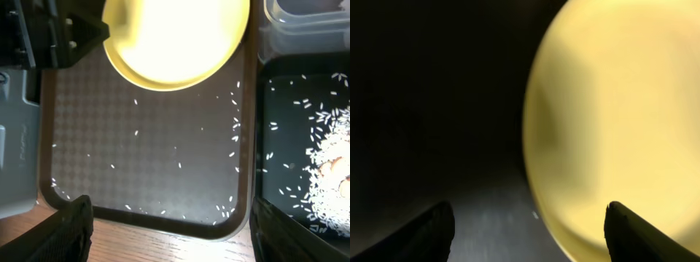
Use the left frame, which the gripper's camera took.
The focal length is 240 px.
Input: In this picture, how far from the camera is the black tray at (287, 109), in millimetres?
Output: 260
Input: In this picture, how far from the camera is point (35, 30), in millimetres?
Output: 199
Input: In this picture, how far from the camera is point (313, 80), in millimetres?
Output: 253
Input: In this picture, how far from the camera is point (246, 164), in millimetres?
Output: 266
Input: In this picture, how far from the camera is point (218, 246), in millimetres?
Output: 279
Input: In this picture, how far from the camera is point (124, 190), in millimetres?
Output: 314
